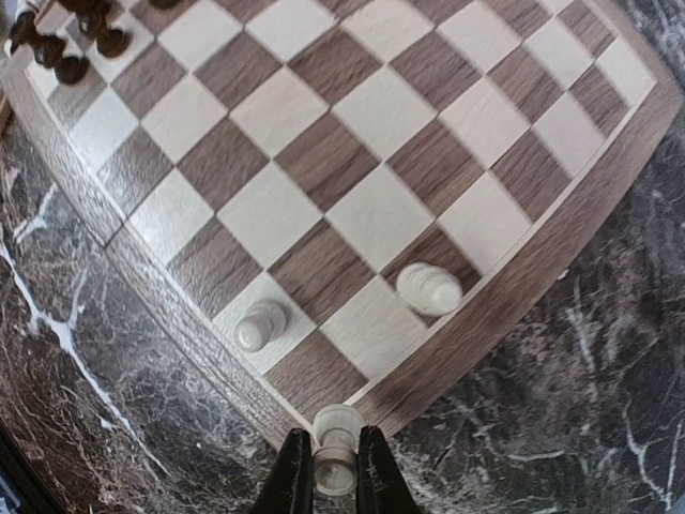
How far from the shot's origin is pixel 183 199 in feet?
0.455

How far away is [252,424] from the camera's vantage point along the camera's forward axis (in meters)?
0.142

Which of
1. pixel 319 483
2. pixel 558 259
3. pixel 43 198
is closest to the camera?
pixel 319 483

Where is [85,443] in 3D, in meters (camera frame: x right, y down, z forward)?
(-0.155, 0.117, 0.174)

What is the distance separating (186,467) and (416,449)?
0.129m

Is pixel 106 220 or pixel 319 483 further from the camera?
pixel 106 220

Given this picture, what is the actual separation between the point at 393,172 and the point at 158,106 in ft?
0.339

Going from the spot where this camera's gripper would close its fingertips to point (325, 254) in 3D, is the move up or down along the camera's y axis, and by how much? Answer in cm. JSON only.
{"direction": "up", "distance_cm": 5.3}

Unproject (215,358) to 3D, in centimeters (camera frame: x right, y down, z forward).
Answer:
(-4.8, 4.1, 14.1)

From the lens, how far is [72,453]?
0.572 feet

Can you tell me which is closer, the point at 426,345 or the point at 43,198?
the point at 426,345

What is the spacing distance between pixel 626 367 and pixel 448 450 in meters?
0.127

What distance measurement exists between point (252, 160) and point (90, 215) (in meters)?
0.081

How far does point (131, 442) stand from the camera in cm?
17.4

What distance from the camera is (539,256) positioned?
0.136 metres

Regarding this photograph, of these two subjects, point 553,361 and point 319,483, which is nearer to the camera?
point 319,483

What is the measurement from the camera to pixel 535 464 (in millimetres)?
176

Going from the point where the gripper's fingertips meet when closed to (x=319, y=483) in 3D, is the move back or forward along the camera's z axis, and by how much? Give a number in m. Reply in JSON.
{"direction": "back", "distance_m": 0.027}

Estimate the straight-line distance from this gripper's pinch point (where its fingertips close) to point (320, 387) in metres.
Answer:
0.047

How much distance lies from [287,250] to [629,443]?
0.266 meters

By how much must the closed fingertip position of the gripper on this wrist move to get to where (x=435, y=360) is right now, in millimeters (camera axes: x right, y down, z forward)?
(40, -11, 45)

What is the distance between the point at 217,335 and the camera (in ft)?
0.461

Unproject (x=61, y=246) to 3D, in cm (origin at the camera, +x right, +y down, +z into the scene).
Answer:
(-15.1, -0.6, 16.6)

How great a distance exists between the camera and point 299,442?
8.0cm

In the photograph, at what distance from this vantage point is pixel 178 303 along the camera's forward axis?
0.141 meters

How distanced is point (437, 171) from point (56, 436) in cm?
27.1

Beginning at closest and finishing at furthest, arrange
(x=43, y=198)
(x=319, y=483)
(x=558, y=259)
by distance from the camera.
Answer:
(x=319, y=483) < (x=558, y=259) < (x=43, y=198)
